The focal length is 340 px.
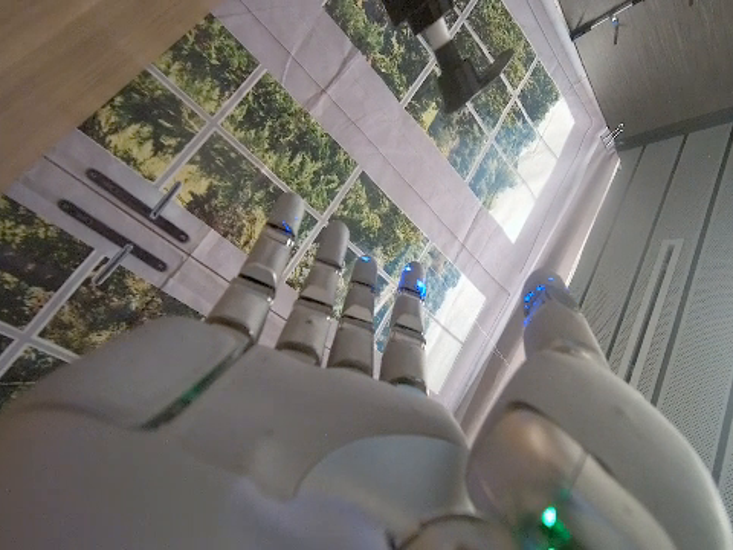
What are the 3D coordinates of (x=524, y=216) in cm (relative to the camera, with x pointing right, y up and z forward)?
(38.2, 13.0, 78.4)

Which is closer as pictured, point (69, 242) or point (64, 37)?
point (64, 37)

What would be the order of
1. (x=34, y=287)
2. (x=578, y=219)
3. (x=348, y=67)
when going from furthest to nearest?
(x=578, y=219) → (x=348, y=67) → (x=34, y=287)

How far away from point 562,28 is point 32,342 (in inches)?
44.77

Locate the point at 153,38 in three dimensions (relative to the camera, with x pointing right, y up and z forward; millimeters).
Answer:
(-245, 254, 443)

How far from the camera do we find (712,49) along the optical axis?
4.315ft

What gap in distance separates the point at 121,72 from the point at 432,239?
1.644 ft

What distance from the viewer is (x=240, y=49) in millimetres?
528

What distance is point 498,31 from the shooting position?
73.4 centimetres

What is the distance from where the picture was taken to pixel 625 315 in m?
1.304

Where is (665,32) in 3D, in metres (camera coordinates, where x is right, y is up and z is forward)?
(1.316, 0.987, 1.386)

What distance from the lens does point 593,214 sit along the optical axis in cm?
88.2

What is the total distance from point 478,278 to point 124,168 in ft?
2.034

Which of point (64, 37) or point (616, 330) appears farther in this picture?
point (616, 330)

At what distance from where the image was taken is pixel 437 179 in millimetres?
678

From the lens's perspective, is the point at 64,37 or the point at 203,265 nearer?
the point at 64,37

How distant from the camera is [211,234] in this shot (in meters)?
0.514

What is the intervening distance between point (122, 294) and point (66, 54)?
24.4 cm

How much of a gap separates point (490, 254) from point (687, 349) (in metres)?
0.947

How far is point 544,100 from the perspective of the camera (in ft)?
2.622

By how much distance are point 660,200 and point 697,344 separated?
0.748 m

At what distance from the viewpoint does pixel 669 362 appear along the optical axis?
1083mm

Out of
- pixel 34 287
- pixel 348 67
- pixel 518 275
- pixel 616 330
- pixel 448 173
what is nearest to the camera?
pixel 34 287
